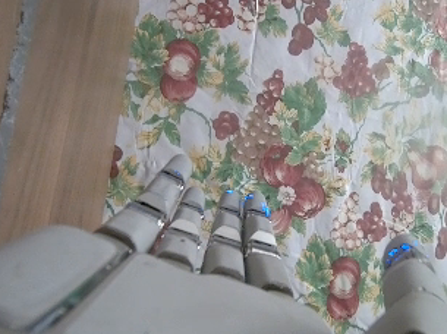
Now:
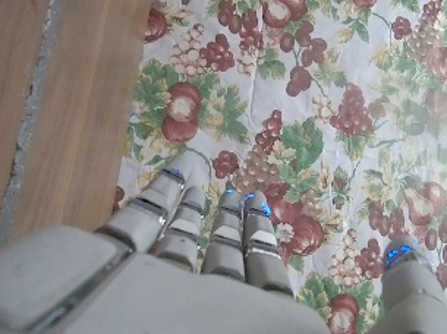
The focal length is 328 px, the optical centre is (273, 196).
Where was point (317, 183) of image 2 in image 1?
[319, 146]
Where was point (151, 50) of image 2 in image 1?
[147, 5]
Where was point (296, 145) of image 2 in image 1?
[298, 106]
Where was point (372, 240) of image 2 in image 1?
[375, 204]
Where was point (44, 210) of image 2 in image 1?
[40, 153]
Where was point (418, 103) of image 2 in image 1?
[423, 64]
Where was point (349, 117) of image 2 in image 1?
[352, 78]
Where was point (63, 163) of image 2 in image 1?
[59, 107]
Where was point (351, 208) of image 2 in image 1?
[353, 171]
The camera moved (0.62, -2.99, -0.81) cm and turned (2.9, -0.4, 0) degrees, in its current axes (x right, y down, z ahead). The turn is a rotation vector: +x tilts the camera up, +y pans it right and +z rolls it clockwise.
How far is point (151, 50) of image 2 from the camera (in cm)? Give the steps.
In image 1: (147, 5)
Lens distortion: small, but non-square pixels can throw off triangulation
Depth ≈ 53.0 cm
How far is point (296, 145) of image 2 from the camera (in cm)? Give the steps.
In image 1: (298, 106)
Lens distortion: small, but non-square pixels can throw off triangulation
Depth ≈ 55.5 cm
